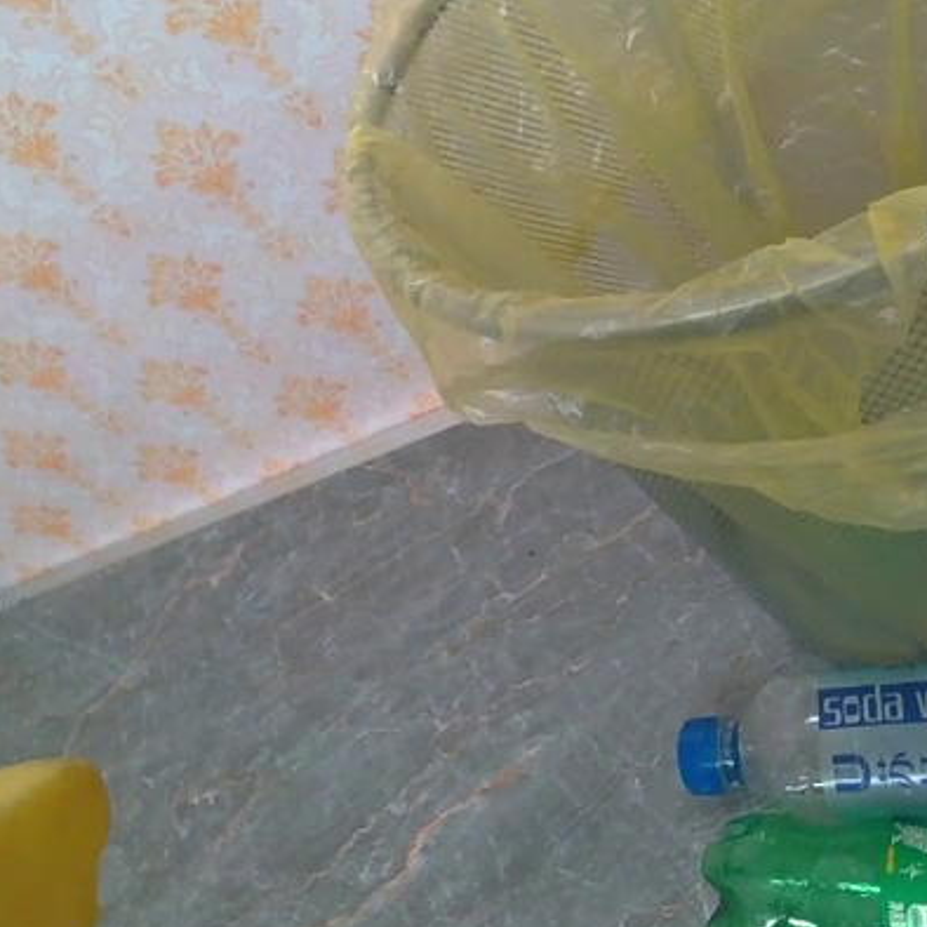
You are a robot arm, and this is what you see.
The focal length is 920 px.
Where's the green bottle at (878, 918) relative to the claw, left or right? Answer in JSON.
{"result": "right"}

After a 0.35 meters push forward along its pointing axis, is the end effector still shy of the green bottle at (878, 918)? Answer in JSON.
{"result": false}

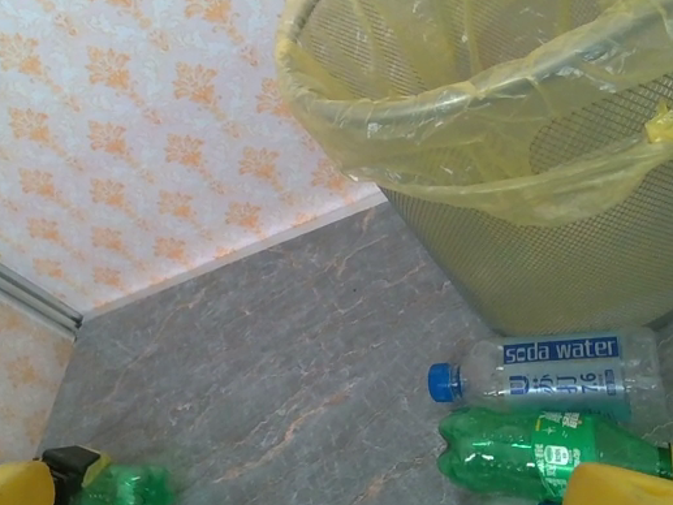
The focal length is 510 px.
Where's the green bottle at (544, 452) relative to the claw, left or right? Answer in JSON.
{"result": "right"}

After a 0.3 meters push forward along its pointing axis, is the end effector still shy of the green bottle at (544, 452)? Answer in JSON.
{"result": false}

